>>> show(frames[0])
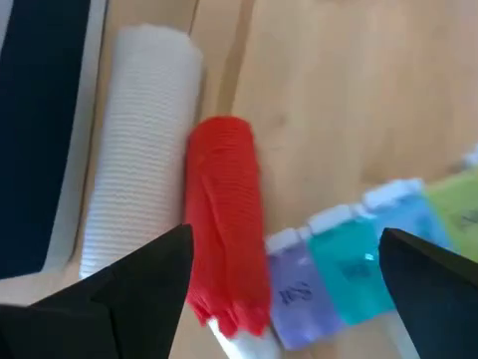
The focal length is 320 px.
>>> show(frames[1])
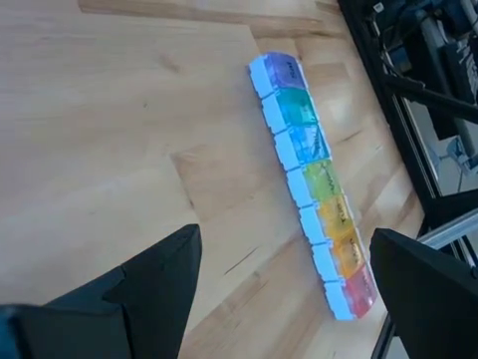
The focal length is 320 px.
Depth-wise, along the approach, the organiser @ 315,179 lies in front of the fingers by 149 millimeters.
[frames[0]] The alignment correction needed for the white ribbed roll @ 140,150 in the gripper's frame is 76 millimeters to the left and 11 millimeters up.
